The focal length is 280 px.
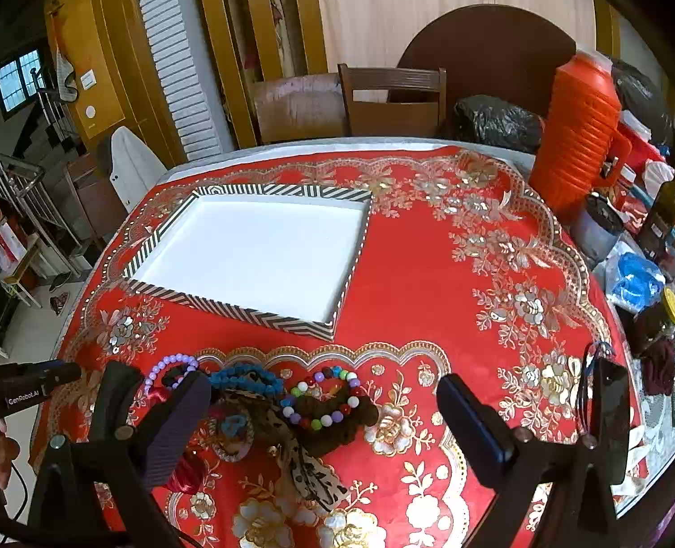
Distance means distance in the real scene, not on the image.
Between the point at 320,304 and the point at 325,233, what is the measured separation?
0.121 meters

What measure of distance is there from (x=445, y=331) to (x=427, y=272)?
8.3cm

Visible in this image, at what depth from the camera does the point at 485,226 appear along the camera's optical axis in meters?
0.381

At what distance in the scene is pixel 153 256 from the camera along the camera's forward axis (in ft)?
1.238

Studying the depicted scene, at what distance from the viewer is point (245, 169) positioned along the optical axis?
0.555 meters

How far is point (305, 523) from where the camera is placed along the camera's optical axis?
15.5cm

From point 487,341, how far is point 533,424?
107 millimetres

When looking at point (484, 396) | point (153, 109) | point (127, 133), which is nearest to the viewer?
point (484, 396)

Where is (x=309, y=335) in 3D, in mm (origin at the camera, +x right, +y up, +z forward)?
(-28, -62, 271)

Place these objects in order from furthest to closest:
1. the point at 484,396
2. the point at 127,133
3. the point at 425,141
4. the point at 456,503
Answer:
the point at 127,133
the point at 425,141
the point at 484,396
the point at 456,503

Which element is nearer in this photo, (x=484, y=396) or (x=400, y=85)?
(x=484, y=396)

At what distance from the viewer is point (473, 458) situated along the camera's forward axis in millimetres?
69

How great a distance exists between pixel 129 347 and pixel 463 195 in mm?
573

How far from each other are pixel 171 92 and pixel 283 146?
0.759 metres

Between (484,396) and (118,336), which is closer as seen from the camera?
(484,396)

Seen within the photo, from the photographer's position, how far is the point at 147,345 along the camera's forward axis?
0.905ft

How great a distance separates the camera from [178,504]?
0.156 meters

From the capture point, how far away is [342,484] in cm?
16.4

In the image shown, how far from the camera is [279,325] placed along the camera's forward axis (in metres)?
0.271

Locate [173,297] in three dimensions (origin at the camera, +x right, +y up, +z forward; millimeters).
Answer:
(-207, -26, 302)

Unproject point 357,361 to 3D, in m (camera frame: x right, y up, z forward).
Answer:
(0.020, -0.084, 0.257)

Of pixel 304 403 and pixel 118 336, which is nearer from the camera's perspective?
pixel 304 403

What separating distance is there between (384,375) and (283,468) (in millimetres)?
127
